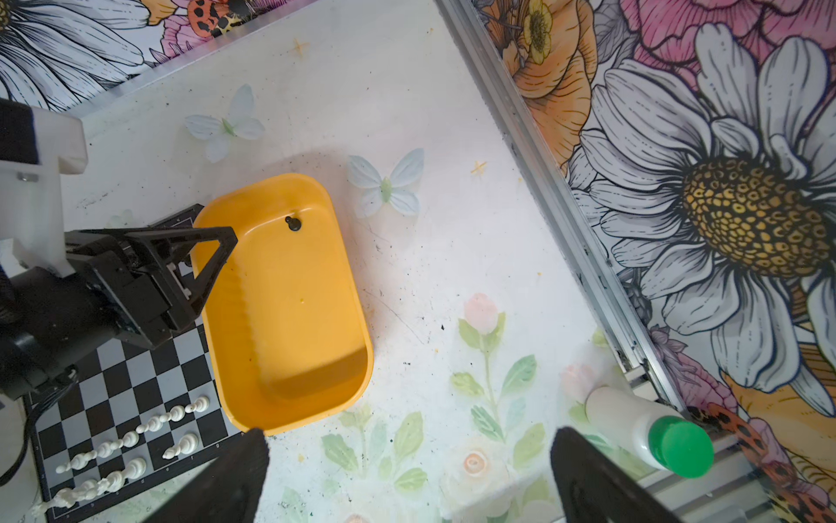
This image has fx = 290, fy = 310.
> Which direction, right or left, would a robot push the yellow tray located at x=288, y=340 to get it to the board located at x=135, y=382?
left
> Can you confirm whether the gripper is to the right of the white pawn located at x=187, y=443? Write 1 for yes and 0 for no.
1
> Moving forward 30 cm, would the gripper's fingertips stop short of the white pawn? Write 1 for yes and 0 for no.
0
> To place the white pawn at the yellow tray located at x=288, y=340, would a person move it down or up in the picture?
up
